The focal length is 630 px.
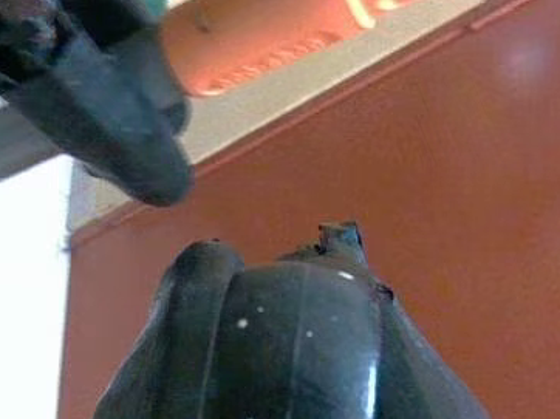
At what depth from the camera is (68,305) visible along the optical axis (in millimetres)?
1164

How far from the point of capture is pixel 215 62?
13.6 cm

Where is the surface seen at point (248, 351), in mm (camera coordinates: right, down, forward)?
(-3, 14, 60)

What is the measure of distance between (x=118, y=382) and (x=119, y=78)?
0.256 feet

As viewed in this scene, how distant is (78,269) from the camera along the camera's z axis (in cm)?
121.5

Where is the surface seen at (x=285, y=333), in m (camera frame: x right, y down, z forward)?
(0.000, 0.012, 0.061)

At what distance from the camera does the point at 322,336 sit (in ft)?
0.201

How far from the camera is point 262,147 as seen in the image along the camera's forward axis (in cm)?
108.7

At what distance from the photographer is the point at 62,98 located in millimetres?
124

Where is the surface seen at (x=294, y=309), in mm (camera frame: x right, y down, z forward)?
(1, 10, 63)

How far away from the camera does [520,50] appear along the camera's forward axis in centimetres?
90.0

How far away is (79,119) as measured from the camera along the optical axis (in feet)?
0.423

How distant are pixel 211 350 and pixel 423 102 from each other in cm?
92.3

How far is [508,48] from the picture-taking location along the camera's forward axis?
912 millimetres

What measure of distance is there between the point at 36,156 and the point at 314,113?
91.1 cm
